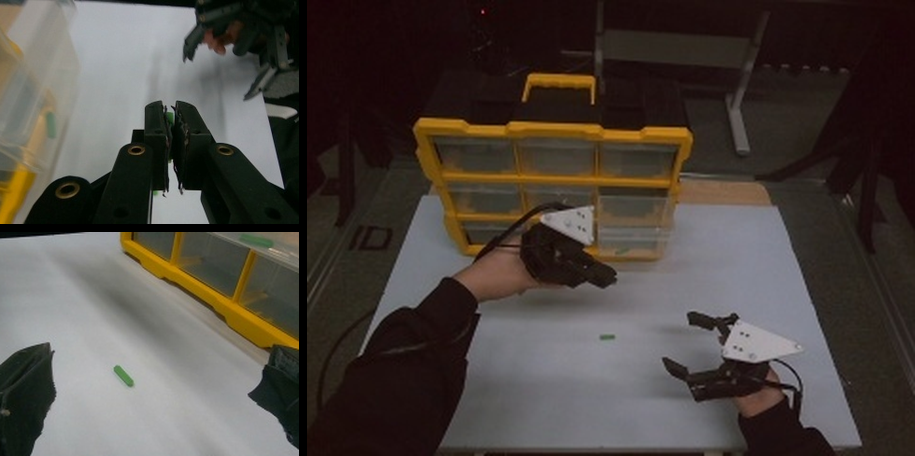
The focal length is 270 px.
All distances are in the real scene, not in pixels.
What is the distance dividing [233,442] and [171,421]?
4.9 cm

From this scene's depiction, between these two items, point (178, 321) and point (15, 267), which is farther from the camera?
point (15, 267)

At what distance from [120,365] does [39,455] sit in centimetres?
11.0

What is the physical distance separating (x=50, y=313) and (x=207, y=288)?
0.202 m

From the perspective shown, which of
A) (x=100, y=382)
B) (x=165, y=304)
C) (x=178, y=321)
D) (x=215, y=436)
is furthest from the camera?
(x=165, y=304)

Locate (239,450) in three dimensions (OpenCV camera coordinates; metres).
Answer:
(0.067, 0.080, 0.209)

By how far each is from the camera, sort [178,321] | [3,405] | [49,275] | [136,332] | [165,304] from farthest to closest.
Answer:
1. [49,275]
2. [165,304]
3. [178,321]
4. [136,332]
5. [3,405]

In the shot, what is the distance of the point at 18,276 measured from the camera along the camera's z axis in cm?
38.1

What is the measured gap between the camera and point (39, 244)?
48.6cm

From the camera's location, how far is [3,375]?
7.5 centimetres

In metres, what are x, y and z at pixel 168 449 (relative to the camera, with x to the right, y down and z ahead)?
(0.013, 0.078, 0.201)

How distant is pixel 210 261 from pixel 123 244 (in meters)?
0.196

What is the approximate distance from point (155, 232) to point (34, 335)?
0.256 metres

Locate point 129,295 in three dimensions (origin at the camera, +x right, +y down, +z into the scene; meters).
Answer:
(-0.029, -0.068, 0.376)

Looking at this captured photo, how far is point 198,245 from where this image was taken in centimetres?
36.4

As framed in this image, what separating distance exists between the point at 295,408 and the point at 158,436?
0.147 metres

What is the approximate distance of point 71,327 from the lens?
0.303 m

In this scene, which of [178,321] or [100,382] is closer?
[100,382]

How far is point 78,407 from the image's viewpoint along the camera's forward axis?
219 millimetres

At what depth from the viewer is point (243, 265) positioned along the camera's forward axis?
317 millimetres

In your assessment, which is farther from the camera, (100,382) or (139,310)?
(139,310)

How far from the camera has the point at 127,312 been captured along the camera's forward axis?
34.0 centimetres

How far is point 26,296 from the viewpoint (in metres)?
0.343
